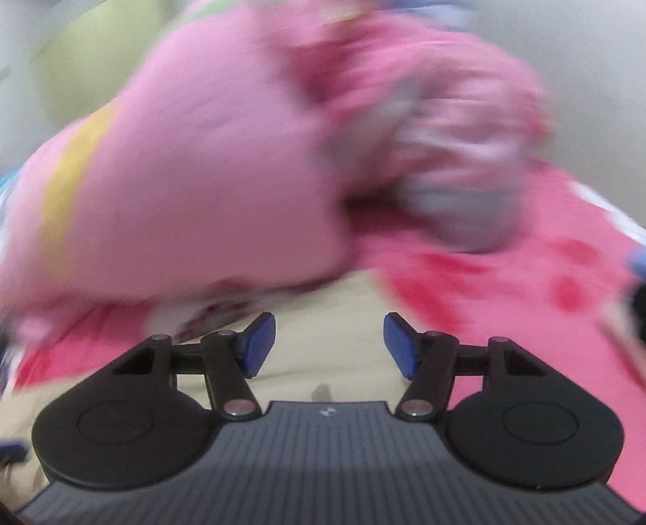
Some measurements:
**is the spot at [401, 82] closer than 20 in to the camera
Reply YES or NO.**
YES

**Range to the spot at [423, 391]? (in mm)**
The spot at [423, 391] sits about 63 mm away.

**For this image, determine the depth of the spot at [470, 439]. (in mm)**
About 44 mm.

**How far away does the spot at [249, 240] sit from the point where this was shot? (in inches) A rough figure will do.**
Around 8 in.

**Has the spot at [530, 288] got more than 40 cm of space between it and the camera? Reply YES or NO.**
NO

